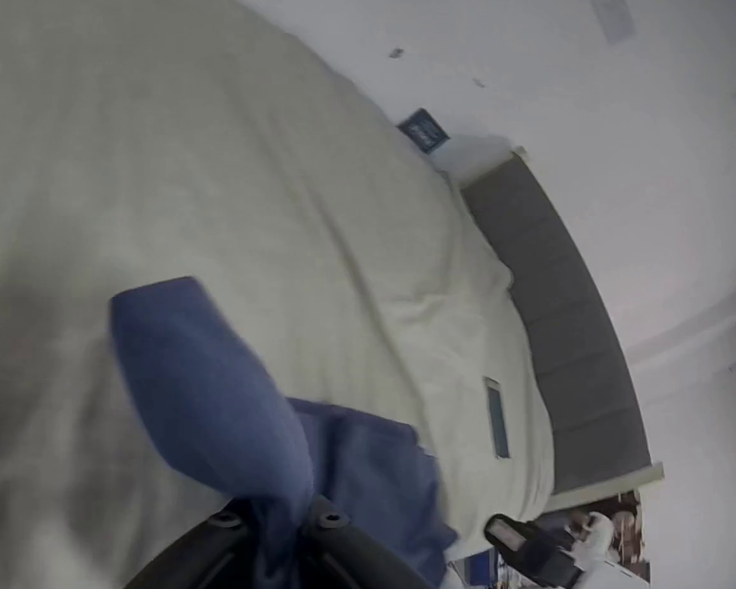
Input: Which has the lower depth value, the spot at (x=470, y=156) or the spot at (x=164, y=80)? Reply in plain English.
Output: It's the spot at (x=164, y=80).
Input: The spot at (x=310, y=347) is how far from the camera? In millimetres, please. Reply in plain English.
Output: I'd say 324 mm.
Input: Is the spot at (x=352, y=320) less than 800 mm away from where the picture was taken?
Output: Yes.
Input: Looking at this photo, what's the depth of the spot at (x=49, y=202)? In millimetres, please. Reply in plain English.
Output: The spot at (x=49, y=202) sits about 168 mm away.
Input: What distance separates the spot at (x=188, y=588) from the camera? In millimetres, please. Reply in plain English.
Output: The camera is 47 mm from the spot at (x=188, y=588).
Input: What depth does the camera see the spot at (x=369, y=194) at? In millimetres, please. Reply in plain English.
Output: Estimated at 598 mm.
